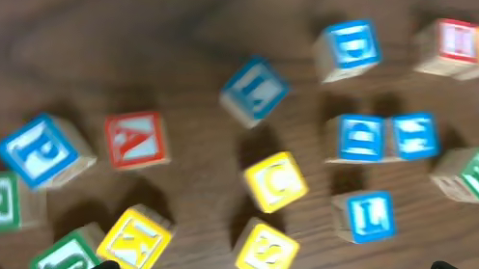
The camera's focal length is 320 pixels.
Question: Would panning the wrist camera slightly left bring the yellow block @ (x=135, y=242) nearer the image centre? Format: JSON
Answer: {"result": "yes"}

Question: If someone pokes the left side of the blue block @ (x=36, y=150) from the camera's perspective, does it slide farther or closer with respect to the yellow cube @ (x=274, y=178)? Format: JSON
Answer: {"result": "closer"}

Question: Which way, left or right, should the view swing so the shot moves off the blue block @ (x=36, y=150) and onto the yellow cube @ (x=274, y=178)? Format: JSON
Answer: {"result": "right"}

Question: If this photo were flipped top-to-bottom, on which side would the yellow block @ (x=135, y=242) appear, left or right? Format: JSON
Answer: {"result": "left"}

